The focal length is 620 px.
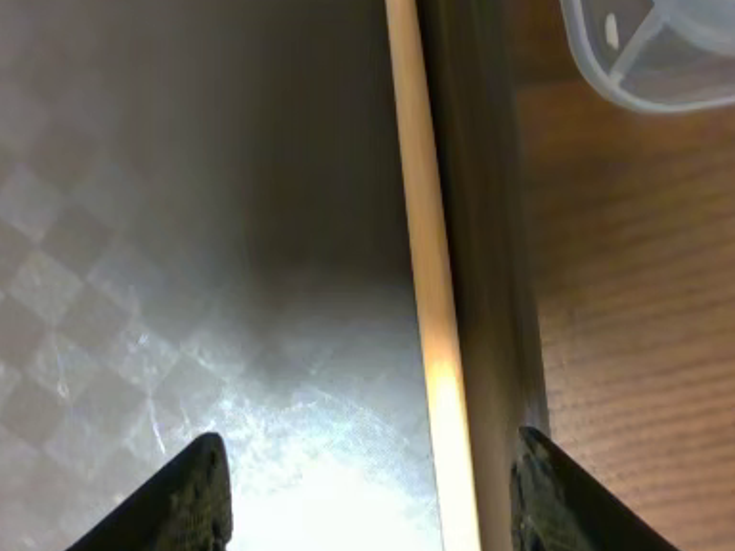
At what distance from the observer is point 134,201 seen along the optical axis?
0.419 feet

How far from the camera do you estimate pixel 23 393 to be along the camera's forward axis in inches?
5.28

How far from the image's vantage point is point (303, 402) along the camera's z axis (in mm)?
134

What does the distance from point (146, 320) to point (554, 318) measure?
86mm

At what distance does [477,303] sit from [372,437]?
37 millimetres

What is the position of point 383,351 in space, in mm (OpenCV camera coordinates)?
(3, 16, 132)

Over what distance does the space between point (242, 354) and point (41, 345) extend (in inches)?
1.72

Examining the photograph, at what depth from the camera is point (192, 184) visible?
127 millimetres

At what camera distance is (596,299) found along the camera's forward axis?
131 mm

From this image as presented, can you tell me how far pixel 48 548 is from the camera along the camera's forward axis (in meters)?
0.139

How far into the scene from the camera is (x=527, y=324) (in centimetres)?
13.1

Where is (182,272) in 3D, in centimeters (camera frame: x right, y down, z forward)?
(-3.9, -0.1, 13.0)

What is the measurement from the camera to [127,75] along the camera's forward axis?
0.407 feet

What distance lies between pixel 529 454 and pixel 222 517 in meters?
0.046

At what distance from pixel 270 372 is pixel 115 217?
46 millimetres

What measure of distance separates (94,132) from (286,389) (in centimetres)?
6.7

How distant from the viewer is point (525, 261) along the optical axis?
0.129m

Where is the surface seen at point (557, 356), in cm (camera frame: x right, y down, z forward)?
(4.1, 1.7, 13.3)
